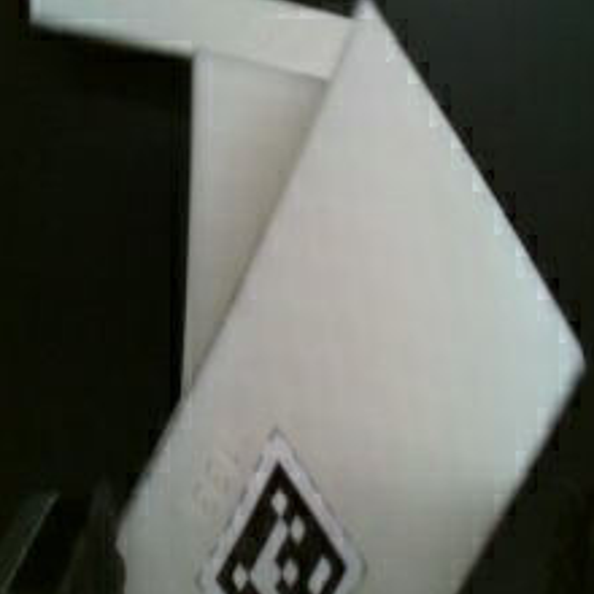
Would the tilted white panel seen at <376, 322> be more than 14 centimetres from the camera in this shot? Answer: no
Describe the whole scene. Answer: Pale, flat-sided pieces stand out against a very dark background. The largest is tilted and carries a square marker near the bottom of the view, while narrower pale pieces show behind it at the upper left. The image is somewhat blurry, and a dark shape that may be part of a gripper is at the lower left.
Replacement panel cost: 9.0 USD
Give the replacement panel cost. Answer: The replacement panel costs 9.0 USD.
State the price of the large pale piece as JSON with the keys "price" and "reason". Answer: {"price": null, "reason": "The price can't be told from the photo."}
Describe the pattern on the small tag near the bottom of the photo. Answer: Black-and-white blocky squares
